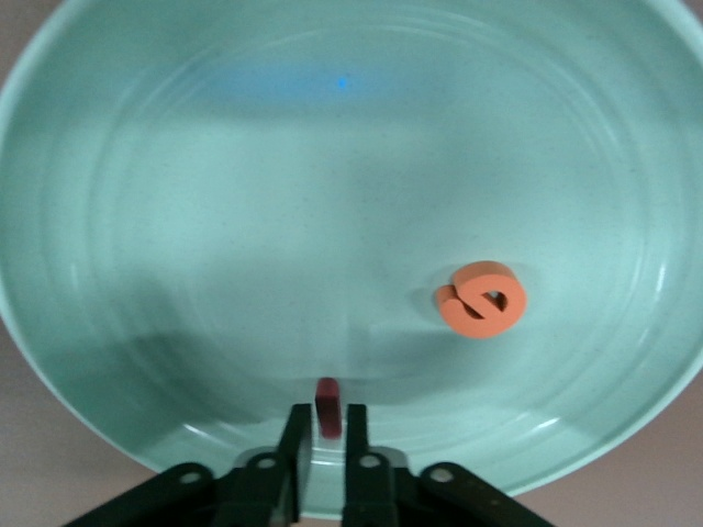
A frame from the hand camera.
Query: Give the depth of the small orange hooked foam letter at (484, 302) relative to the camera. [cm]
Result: 13.0 centimeters.
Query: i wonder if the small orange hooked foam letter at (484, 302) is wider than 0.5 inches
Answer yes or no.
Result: Yes.
